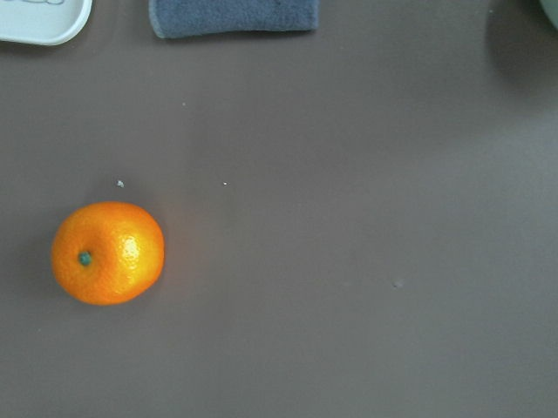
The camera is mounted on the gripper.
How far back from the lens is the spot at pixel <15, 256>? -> Around 32.7 centimetres
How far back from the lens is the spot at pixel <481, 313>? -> Around 27.3 centimetres
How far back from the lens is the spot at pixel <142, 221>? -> Around 27.7 centimetres
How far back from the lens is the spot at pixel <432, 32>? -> Around 28.1 centimetres
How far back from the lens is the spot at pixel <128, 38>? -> Around 31.4 centimetres
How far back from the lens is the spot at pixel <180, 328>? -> Around 30.4 centimetres
